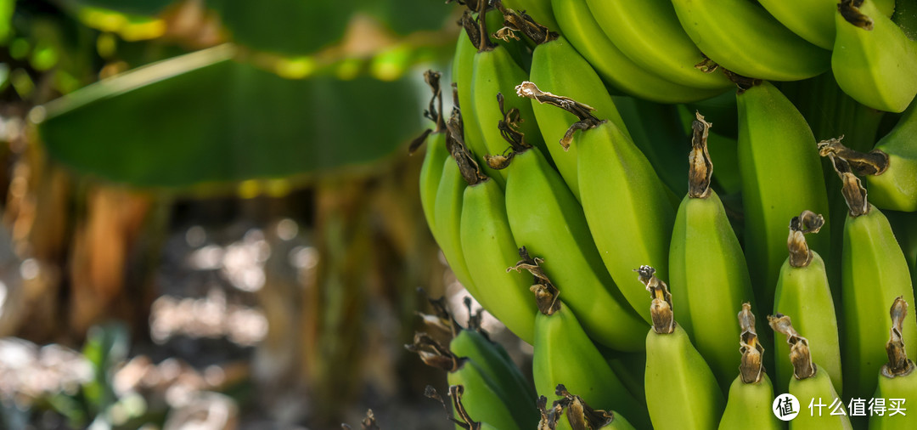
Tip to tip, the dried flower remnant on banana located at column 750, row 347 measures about 3.5 centimeters.
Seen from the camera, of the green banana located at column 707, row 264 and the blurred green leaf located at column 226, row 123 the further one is the blurred green leaf.
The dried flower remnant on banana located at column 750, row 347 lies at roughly 46.6 centimeters from the camera.
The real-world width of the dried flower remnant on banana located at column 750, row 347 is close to 1.0 centimeters.
